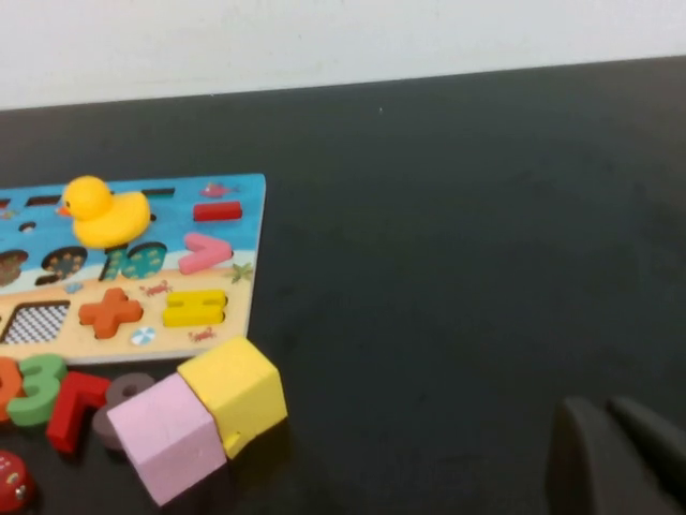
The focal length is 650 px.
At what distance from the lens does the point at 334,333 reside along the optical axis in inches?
13.80

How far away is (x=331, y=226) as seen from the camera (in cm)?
42.1

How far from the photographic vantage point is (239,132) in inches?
20.56

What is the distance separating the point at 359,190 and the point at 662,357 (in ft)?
0.71

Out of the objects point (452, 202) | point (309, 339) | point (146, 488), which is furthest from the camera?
point (452, 202)

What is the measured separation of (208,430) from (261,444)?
32 mm

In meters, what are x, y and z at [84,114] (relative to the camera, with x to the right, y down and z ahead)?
(-0.215, -0.130, 0.562)

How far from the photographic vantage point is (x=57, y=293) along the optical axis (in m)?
0.38

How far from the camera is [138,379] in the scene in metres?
0.32

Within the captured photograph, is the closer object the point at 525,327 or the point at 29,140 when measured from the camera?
the point at 525,327

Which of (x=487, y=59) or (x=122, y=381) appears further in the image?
(x=487, y=59)

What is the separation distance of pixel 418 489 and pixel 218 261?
0.19m

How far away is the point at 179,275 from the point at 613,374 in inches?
9.63

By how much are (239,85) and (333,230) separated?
0.23 m

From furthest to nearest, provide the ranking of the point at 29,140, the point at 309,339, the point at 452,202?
the point at 29,140 > the point at 452,202 > the point at 309,339

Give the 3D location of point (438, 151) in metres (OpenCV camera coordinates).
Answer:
(0.078, -0.084, 0.481)

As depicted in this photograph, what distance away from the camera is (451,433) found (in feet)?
0.98

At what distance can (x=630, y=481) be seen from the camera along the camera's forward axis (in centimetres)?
8.3

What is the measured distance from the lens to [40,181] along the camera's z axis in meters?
0.48

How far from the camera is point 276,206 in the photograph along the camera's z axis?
1.453 ft

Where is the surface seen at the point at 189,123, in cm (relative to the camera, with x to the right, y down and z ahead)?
(-12.0, -11.7, 53.8)

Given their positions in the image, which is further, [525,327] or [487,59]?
[487,59]

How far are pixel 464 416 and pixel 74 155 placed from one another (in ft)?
1.22
